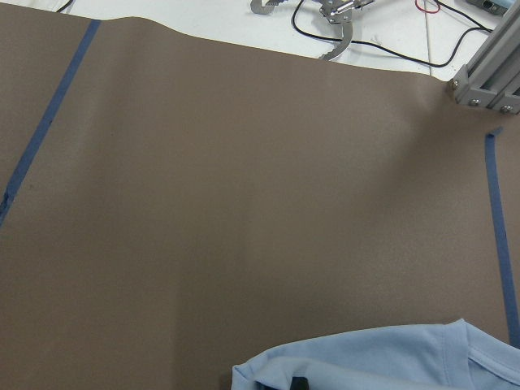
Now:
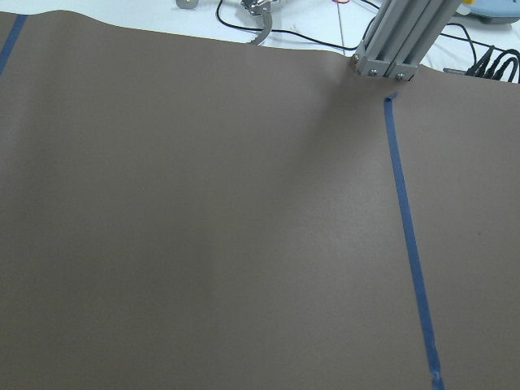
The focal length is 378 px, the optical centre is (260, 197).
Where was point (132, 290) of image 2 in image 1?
[186, 342]
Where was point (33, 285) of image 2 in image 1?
[82, 324]
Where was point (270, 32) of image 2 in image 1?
[350, 44]
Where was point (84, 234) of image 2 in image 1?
[140, 270]
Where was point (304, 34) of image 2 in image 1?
[386, 47]
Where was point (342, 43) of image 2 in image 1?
[429, 58]
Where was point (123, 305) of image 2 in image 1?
[174, 359]
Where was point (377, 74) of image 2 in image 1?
[479, 104]
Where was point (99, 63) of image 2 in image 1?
[169, 77]
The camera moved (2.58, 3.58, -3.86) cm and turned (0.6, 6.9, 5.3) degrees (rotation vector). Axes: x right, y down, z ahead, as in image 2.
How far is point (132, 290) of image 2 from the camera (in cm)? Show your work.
Match in image 1: (186, 342)
Lens distortion: small
Without the rotation = (186, 342) rotated by (-0.6, -6.9, -5.3) degrees = (152, 360)
Shift in y = 360 - 290 = 70 px
Pixels from centre = 360 - 197 = 163 px
Depth = (focal length * move down - pixels from centre * move ahead) / shift = (378 * 3.58 - 163 * (-3.86)) / 70 = (1353.24 - (-629.18)) / 70 = 1982.42 / 70 = 28.3 cm
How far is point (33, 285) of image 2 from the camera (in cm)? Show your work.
Match in image 1: (82, 324)
Lens distortion: small
Without the rotation = (82, 324) rotated by (-0.6, -6.9, -5.3) degrees = (36, 356)
Shift in y = 356 - 285 = 71 px
Pixels from centre = 356 - 197 = 159 px
Depth = (focal length * move down - pixels from centre * move ahead) / shift = (378 * 3.58 - 159 * (-3.86)) / 71 = (1353.24 - (-613.74)) / 71 = 1966.98 / 71 = 27.7 cm
